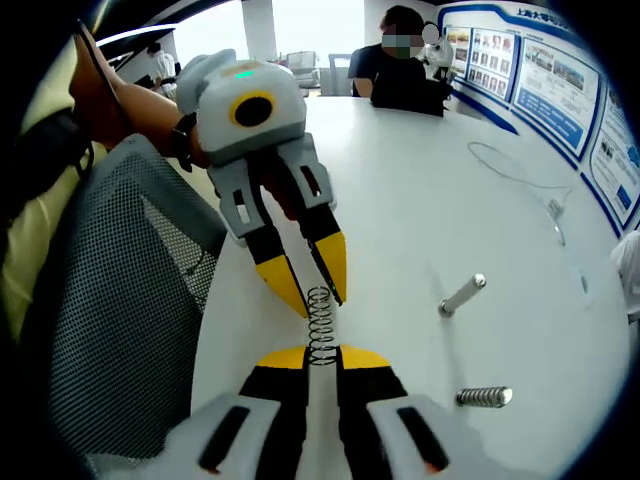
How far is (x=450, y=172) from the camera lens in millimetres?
287

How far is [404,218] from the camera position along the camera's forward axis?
22.7 cm

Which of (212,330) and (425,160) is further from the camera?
(425,160)

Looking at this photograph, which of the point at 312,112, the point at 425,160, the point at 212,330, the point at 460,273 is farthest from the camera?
the point at 312,112

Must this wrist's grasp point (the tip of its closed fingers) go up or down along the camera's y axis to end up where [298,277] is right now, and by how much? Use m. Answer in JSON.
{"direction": "up", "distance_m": 0.034}

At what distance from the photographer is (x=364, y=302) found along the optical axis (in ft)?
0.563

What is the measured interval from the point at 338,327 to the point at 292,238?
0.333 ft

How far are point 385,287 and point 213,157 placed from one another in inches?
6.67

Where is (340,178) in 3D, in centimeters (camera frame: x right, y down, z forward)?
(2.3, -9.3, 27.3)

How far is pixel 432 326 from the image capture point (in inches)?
6.07

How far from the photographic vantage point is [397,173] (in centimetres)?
28.0

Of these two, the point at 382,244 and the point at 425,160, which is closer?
the point at 382,244

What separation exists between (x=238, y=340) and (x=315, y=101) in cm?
64.0

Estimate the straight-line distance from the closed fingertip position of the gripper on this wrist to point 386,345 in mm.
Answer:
54

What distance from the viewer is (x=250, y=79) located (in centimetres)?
8.0

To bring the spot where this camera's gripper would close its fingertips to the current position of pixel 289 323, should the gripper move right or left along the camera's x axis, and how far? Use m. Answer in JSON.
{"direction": "left", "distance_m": 0.032}

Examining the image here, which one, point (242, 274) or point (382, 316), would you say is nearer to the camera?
point (382, 316)

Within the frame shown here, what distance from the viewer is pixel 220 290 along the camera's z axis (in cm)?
18.2

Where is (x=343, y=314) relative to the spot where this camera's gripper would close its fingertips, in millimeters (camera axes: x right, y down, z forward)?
(12, -6, 41)

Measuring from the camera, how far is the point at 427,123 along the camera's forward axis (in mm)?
425

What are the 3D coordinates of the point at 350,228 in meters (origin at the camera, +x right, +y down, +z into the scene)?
(0.028, -0.020, 0.220)

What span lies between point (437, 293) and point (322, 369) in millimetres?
121

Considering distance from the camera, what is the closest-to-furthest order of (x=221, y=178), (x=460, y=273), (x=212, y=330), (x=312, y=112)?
(x=221, y=178)
(x=212, y=330)
(x=460, y=273)
(x=312, y=112)

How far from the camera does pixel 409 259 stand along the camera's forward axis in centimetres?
19.5

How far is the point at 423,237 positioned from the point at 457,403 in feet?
0.562

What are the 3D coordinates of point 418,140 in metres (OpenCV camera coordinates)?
(0.191, -0.215, 0.354)
